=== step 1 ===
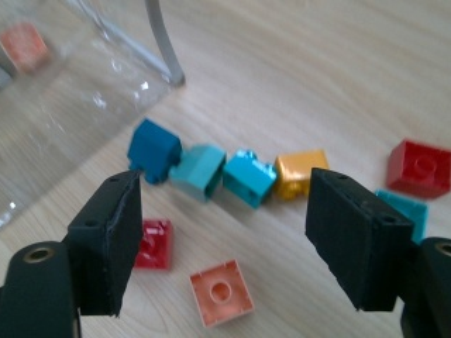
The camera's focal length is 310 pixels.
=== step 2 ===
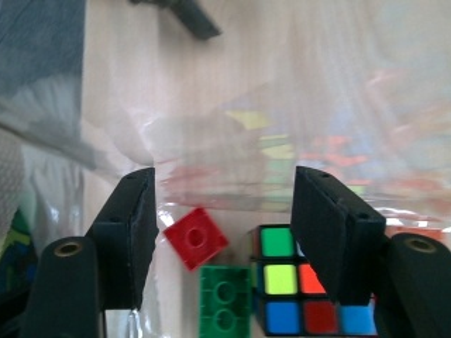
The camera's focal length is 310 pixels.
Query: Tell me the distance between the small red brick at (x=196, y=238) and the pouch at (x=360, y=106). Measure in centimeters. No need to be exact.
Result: The distance is about 16 cm.
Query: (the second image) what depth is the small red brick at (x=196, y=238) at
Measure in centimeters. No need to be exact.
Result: I'd estimate 20 cm.
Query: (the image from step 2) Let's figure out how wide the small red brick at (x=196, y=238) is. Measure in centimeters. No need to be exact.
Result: It's about 3 cm across.
